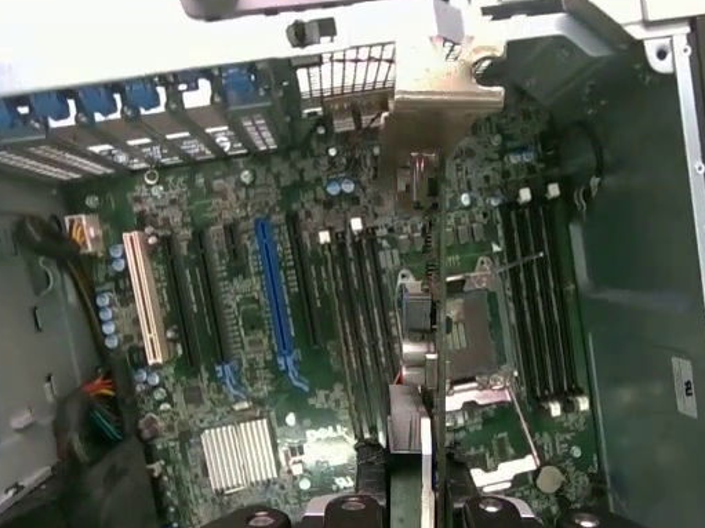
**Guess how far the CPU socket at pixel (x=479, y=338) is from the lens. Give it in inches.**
14.6

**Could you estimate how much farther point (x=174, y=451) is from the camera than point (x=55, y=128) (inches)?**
4.2

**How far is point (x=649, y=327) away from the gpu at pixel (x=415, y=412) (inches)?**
8.0

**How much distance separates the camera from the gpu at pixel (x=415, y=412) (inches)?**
5.6

